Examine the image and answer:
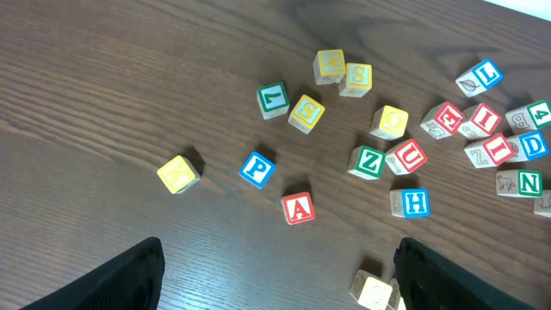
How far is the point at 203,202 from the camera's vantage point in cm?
32.3

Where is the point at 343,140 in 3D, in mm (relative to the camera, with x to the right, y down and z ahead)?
(81, -18, 344)

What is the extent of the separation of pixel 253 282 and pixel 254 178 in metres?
0.119

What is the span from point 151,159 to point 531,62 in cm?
51.0

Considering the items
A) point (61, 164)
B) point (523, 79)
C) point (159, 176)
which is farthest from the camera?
point (523, 79)

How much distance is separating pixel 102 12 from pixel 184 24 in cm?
10.3

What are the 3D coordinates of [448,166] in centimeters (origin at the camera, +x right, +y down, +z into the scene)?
(21.5, 1.4, 34.8)

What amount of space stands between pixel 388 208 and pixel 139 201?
29.2 cm

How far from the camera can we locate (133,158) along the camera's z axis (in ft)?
1.066

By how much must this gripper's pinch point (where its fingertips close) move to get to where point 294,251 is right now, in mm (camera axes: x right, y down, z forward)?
(21, 77, 227)

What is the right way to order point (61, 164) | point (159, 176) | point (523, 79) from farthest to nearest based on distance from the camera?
point (523, 79)
point (61, 164)
point (159, 176)

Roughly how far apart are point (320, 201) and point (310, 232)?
37mm

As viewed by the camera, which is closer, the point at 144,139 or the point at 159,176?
the point at 159,176

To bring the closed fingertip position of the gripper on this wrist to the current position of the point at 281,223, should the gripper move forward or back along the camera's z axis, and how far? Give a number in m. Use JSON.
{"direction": "forward", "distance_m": 0.230}

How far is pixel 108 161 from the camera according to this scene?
0.322 metres

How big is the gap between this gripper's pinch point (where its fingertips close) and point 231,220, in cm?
23.7

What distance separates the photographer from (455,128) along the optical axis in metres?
0.323

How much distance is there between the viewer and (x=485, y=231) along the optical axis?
0.340m

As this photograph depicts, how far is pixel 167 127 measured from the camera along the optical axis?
0.332m

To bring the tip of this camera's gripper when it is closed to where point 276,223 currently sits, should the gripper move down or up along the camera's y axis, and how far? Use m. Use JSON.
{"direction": "down", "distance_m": 0.046}

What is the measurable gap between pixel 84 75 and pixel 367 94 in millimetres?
348

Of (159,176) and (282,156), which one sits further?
(282,156)

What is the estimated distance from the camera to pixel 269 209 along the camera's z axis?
0.327 meters

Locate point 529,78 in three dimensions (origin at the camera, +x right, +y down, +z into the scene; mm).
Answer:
(339, -103, 372)

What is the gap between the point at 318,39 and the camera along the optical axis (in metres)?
0.360

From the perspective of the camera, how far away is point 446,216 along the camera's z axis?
33.9 centimetres

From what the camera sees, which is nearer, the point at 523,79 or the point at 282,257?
the point at 282,257
